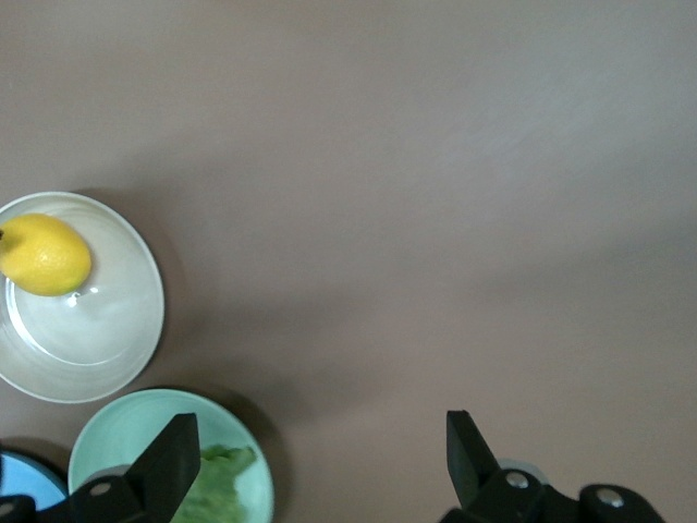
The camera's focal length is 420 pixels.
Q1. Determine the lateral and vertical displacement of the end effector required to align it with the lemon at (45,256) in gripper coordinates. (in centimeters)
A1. Move 23.7 cm to the left and 4.4 cm up.

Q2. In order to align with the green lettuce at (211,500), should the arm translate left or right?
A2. Left!

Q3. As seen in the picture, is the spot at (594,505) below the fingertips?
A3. Yes.

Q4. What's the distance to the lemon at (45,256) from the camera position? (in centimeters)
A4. Roughly 34.1 cm.

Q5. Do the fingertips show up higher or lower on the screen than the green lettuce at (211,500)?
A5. In the image, the fingertips appear higher than the green lettuce at (211,500).

